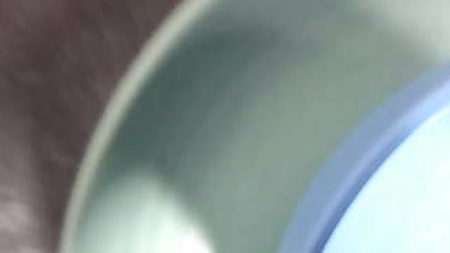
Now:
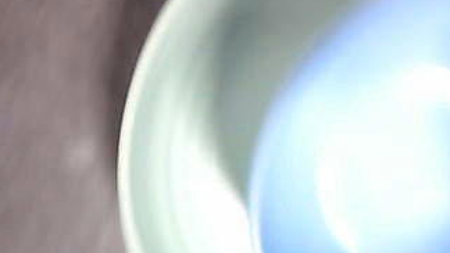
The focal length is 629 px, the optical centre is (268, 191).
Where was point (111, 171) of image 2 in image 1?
[49, 244]
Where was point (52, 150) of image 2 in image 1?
out of view
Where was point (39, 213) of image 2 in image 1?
out of view
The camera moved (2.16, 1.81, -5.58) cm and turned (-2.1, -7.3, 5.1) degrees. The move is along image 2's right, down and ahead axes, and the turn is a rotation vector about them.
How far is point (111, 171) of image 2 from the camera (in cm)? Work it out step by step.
In image 1: (49, 244)
Lens distortion: small
Without the rotation = (49, 244) rotated by (2.1, 7.3, -5.1) degrees = (140, 234)
Parallax in y = 234 - 171 = 63 px
Pixels from centre = 234 - 191 = 43 px
Depth = (focal length × move down - pixels from centre × move ahead) / parallax = (629 × 1.81 - 43 × (-5.58)) / 63 = (1138.49 - (-239.94)) / 63 = 1378.43 / 63 = 21.9 cm
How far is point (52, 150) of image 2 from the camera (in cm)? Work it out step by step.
In image 1: out of view, so can't triangulate
Estimated depth ≈ 21.7 cm
